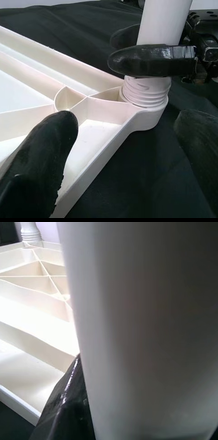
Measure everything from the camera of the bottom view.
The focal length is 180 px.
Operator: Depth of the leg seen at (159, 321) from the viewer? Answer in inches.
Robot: Approximately 1.9 in.
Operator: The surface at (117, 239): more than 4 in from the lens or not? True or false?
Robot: False
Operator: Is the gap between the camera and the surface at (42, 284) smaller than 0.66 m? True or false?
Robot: True
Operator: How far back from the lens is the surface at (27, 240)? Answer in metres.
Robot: Roughly 0.457 m.
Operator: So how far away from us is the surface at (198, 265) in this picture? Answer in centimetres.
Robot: 4.3 cm, roughly.
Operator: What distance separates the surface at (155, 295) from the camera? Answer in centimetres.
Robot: Around 4.7 cm.
